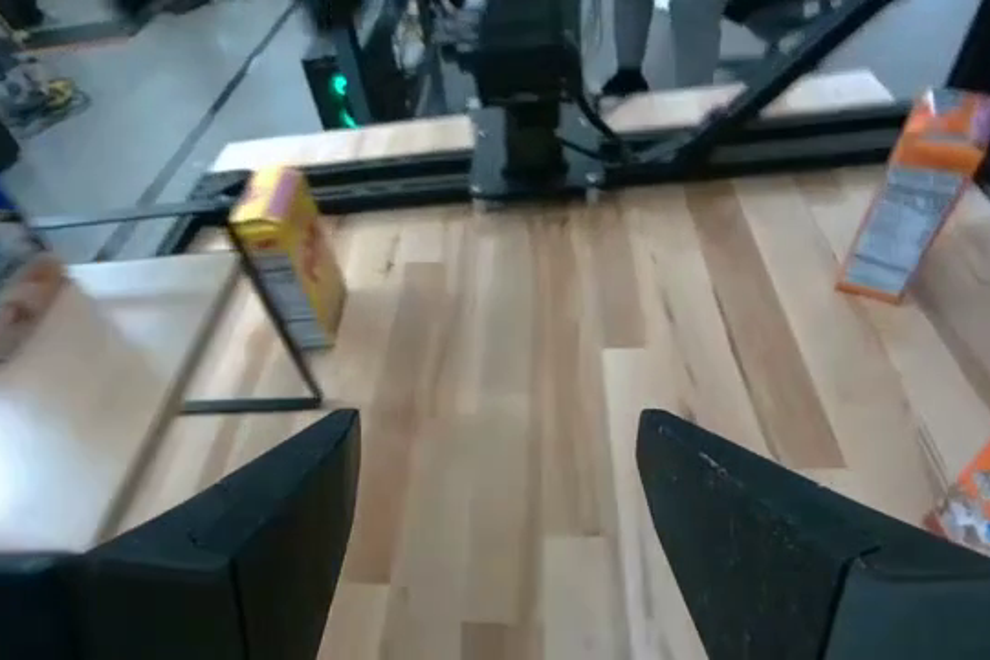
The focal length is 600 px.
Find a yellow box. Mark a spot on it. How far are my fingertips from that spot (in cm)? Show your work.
Where the fingertips would meet: pixel (508, 438), depth: about 11.0 cm
Yellow box: pixel (275, 211), depth: about 41.1 cm
Forward = object depth - fingertip depth = 41.1 - 11.0 = 30.1 cm
Right of the fingertips: about -13.3 cm
Down from the fingertips: about -10.4 cm
Straight-line distance = sqrt(forward^2 + right^2 + down^2) = sqrt(30.1^2 + (-13.3)^2 + (-10.4)^2) = 34.5 cm
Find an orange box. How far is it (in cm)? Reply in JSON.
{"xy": [985, 514], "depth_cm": 27.0}
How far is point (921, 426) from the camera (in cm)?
35.4
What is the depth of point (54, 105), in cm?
354.3
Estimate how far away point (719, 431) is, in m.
0.375
